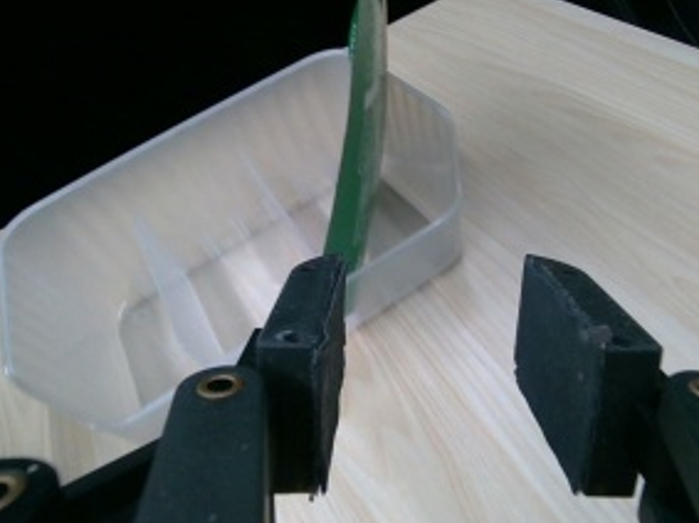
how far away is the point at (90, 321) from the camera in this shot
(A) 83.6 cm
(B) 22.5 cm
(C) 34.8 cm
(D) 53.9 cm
(C) 34.8 cm
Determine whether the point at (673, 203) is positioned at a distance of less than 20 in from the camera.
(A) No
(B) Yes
(B) Yes
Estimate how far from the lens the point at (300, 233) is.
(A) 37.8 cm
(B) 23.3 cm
(A) 37.8 cm
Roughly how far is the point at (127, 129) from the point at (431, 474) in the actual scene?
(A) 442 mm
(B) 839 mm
(B) 839 mm
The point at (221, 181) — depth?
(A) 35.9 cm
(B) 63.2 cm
(A) 35.9 cm
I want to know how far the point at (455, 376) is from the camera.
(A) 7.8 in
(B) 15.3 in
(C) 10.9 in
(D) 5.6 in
(C) 10.9 in
